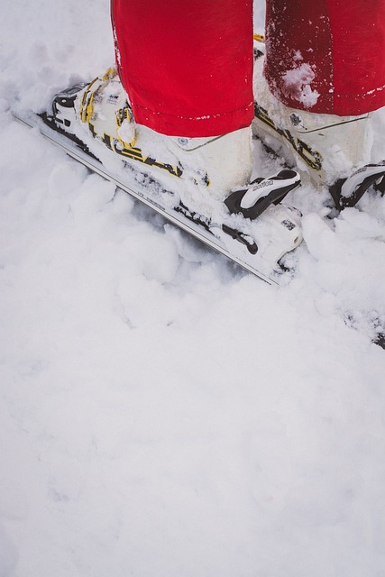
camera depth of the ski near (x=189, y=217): 924 millimetres
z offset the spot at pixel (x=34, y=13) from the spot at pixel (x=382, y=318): 313 millimetres
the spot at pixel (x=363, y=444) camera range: 778 millimetres
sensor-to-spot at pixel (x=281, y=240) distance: 863 millimetres
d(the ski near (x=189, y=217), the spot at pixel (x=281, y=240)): 146 millimetres
